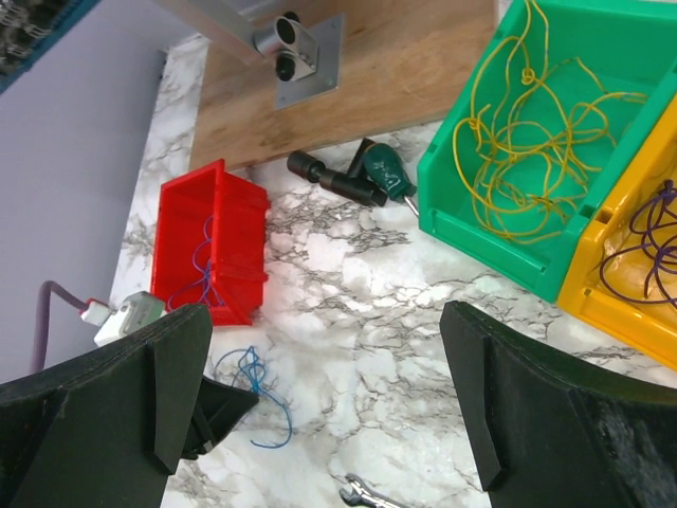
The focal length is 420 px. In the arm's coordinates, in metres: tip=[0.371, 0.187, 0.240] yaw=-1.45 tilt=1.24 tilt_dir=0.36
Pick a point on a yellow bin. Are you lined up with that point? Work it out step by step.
Yellow bin: at (647, 327)
Going straight down, the gripper lands at: (499, 346)
Error right in the image ≈ 0.096 m
Error up in the image ≈ 0.002 m
Image right, in the arm's axes = (cos(yaw), sin(yaw)) = (cos(-1.45), sin(-1.45)) = (0.121, -0.993)
Image up, in the arm's axes = (-sin(yaw), cos(yaw)) = (0.993, 0.121)
Move = error right × image right + error up × image up = 0.096 × (0.121, -0.993) + 0.002 × (0.993, 0.121) = (0.014, -0.095) m
New position = tip + move = (0.371, 0.187) + (0.014, -0.095) = (0.385, 0.092) m
Distance to move = √(0.014² + (-0.095)²) = 0.096 m
Lined up (within 0.02 m)? 0.096 ≥ 0.02, so no
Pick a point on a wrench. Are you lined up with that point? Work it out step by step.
Wrench: at (358, 489)
Going straight down, the gripper lands at: (499, 346)
Error right in the image ≈ -0.138 m
Error up in the image ≈ -0.116 m
Image right, in the arm's axes = (cos(yaw), sin(yaw)) = (cos(-1.45), sin(-1.45)) = (0.121, -0.993)
Image up, in the arm's axes = (-sin(yaw), cos(yaw)) = (0.993, 0.121)
Move = error right × image right + error up × image up = -0.138 × (0.121, -0.993) + (-0.116) × (0.993, 0.121) = (-0.132, 0.123) m
New position = tip + move = (0.371, 0.187) + (-0.132, 0.123) = (0.239, 0.310) m
Distance to move = √((-0.132)² + 0.123²) = 0.180 m
Lined up (within 0.02 m)? 0.180 ≥ 0.02, so no
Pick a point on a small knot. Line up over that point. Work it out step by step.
Small knot: at (527, 73)
Going straight down, the gripper lands at: (499, 346)
Error right in the image ≈ 0.058 m
Error up in the image ≈ 0.196 m
Image right, in the arm's axes = (cos(yaw), sin(yaw)) = (cos(-1.45), sin(-1.45)) = (0.121, -0.993)
Image up, in the arm's axes = (-sin(yaw), cos(yaw)) = (0.993, 0.121)
Move = error right × image right + error up × image up = 0.058 × (0.121, -0.993) + 0.196 × (0.993, 0.121) = (0.202, -0.034) m
New position = tip + move = (0.371, 0.187) + (0.202, -0.034) = (0.573, 0.153) m
Distance to move = √(0.202² + (-0.034)²) = 0.205 m
Lined up before the move (within 0.02 m)? 0.205 ≥ 0.02, so no
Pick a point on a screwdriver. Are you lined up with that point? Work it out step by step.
Screwdriver: at (382, 161)
Going straight down, the gripper lands at: (499, 346)
Error right in the image ≈ -0.076 m
Error up in the image ≈ 0.171 m
Image right, in the arm's axes = (cos(yaw), sin(yaw)) = (cos(-1.45), sin(-1.45)) = (0.121, -0.993)
Image up, in the arm's axes = (-sin(yaw), cos(yaw)) = (0.993, 0.121)
Move = error right × image right + error up × image up = -0.076 × (0.121, -0.993) + 0.171 × (0.993, 0.121) = (0.161, 0.096) m
New position = tip + move = (0.371, 0.187) + (0.161, 0.096) = (0.532, 0.283) m
Distance to move = √(0.161² + 0.096²) = 0.187 m
Lined up (within 0.02 m)? 0.187 ≥ 0.02, so no
